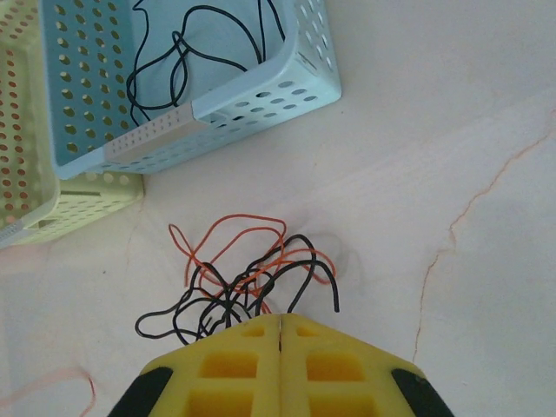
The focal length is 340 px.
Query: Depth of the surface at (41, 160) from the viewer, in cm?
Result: ~42.5 cm
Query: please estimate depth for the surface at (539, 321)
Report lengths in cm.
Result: ~16.4 cm
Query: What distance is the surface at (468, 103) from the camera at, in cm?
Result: ~18.3 cm
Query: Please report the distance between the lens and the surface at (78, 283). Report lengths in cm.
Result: ~37.9 cm
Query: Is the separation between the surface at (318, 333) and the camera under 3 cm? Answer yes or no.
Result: no
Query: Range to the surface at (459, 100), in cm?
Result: ~18.5 cm
